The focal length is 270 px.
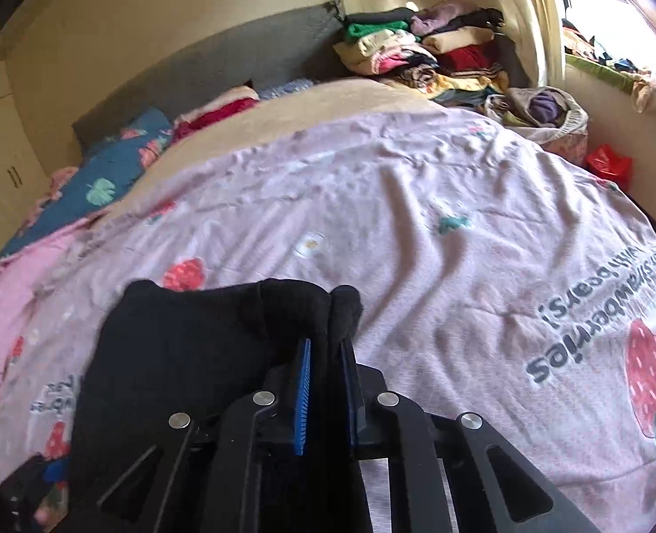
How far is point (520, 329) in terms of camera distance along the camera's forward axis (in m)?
0.143

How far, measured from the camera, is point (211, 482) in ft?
0.130

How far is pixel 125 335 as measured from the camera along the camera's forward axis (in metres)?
0.150

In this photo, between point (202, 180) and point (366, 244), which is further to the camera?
point (202, 180)

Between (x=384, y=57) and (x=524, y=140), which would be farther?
(x=384, y=57)

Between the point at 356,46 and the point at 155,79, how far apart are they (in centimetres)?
133.4

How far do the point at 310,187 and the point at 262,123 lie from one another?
65.6 centimetres

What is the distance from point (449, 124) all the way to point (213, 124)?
124.6 cm

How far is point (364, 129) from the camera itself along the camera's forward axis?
17.56 inches

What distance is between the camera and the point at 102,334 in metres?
0.149

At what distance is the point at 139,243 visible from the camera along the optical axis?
0.374 metres

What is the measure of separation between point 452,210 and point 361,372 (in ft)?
0.701

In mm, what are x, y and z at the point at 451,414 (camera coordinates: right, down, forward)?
(69, 81, 123)

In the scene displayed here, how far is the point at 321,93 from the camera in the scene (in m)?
1.016

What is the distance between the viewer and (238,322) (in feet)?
0.496

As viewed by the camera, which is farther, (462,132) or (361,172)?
(462,132)

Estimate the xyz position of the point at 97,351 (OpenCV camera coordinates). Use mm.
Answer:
(-166, 59, 138)
